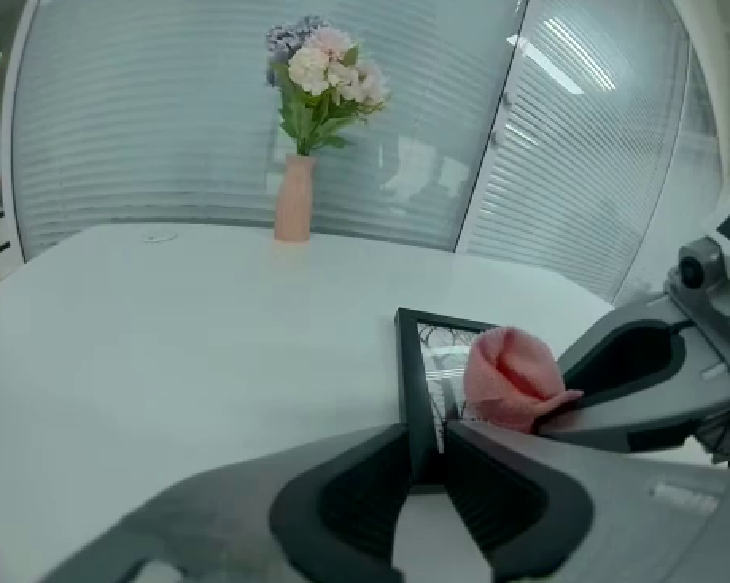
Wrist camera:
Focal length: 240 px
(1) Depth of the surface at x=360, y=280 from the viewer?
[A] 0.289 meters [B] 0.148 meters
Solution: A
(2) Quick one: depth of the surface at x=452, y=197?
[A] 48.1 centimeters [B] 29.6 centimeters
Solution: A
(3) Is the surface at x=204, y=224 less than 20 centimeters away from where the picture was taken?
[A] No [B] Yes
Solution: A
